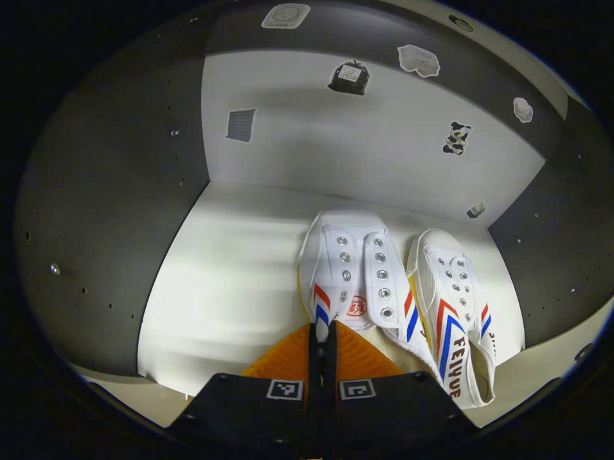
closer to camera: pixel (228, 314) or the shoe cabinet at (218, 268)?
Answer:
Pixel (228, 314).
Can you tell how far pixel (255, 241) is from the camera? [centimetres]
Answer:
20.3 cm.
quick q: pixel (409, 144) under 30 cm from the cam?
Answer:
Yep.
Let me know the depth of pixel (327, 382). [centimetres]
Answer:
6.8 cm.
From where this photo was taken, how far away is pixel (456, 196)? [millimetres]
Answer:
235 mm.
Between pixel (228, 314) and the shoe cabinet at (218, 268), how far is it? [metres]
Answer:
0.050 m.
